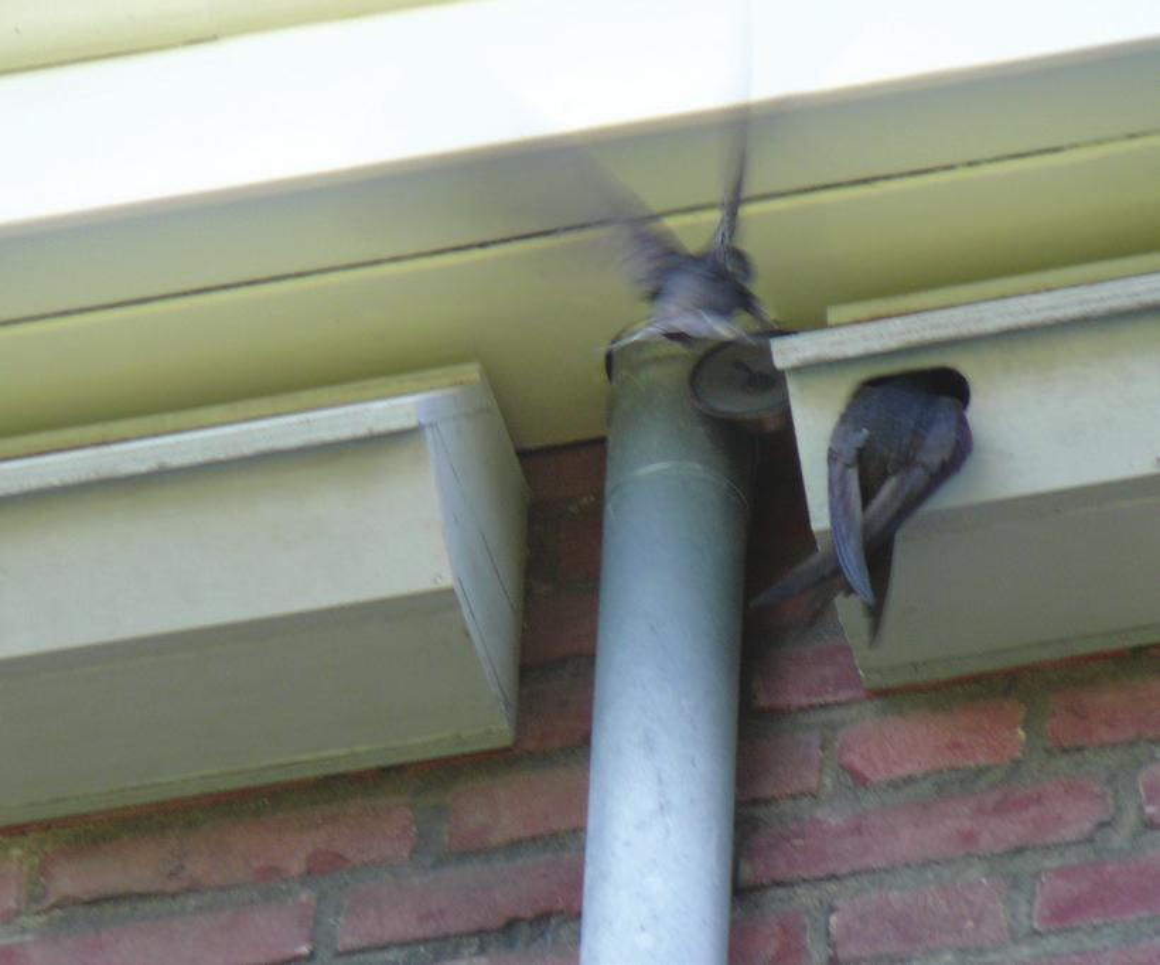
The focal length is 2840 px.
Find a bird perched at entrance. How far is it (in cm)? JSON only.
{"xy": [883, 480], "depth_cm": 147.2}
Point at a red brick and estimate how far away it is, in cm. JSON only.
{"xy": [231, 852], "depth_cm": 157.5}
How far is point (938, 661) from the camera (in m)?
1.546
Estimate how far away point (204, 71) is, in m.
1.611
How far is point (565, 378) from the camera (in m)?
1.654
